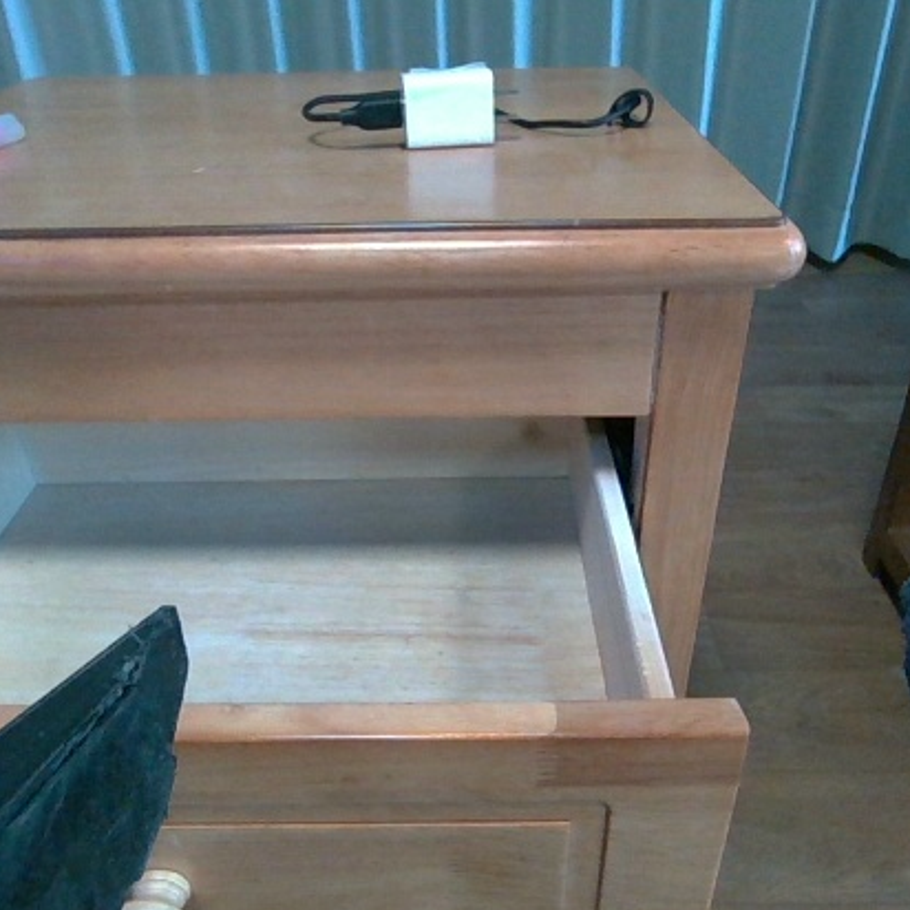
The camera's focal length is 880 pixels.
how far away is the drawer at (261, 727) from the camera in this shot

25.3 cm.

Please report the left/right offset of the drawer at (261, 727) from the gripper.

Left by 6.5 cm.

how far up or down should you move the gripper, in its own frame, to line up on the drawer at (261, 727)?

Down by 13.1 cm.

